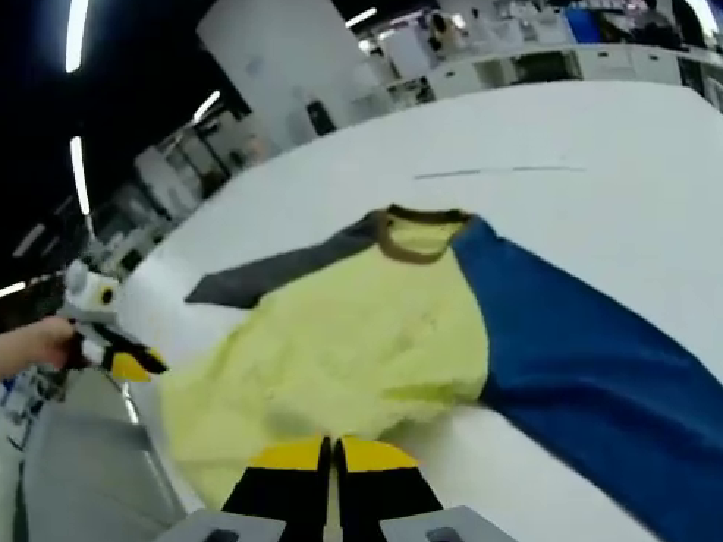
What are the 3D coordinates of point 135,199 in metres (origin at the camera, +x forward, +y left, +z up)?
(4.149, 3.728, 1.306)

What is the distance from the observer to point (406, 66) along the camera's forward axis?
2.090m

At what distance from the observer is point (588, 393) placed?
0.483ft

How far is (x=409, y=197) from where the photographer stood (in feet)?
1.553

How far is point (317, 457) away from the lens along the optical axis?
8.5 centimetres

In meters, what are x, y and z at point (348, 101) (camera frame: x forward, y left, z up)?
(2.754, 0.094, 1.675)

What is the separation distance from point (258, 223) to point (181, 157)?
4739 mm

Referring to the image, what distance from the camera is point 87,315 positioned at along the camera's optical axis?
0.944 ft

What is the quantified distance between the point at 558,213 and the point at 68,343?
0.631 metres

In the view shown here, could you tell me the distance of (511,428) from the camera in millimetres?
166

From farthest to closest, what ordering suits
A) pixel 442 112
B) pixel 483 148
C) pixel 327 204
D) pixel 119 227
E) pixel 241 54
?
pixel 119 227 > pixel 241 54 > pixel 442 112 > pixel 327 204 > pixel 483 148

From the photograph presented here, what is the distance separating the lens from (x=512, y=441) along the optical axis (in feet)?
0.521

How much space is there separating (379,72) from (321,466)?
283.4cm

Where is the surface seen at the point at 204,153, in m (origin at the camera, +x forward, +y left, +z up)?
(4.195, 2.386, 1.911)

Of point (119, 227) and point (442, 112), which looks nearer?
point (442, 112)

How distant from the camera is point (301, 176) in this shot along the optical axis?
91.9 centimetres

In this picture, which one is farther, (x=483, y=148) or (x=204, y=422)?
(x=483, y=148)

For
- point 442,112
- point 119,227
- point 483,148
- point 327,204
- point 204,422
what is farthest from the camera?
point 119,227

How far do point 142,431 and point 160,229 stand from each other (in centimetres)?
532.6

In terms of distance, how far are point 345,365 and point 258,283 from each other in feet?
0.869

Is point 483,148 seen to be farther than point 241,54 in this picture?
No

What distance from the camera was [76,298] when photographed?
28.3 cm

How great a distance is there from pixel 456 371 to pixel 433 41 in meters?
4.829
